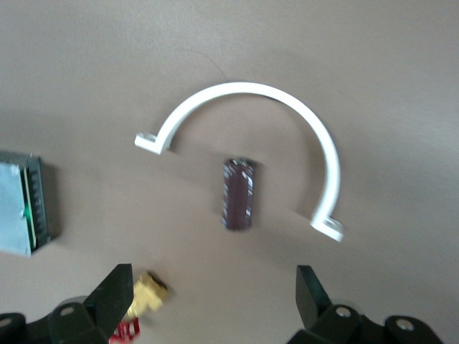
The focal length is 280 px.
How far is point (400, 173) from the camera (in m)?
0.24
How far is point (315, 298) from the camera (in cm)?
11.6
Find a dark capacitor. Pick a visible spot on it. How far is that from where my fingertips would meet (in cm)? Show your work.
Where the fingertips would meet: pixel (214, 280), depth ≈ 16.4 cm
Dark capacitor: pixel (237, 194), depth ≈ 24.2 cm
Ahead = object depth - fingertip depth = 24.2 - 16.4 = 7.8 cm
Right of the fingertips ≈ 1.5 cm
Down from the fingertips ≈ -4.5 cm
Straight-line distance = √(ahead² + right² + down²) = √(7.8² + 1.5² + (-4.5)²) = 9.1 cm
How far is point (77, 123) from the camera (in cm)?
27.6
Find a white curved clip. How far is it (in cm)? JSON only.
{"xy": [292, 104], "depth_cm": 21.7}
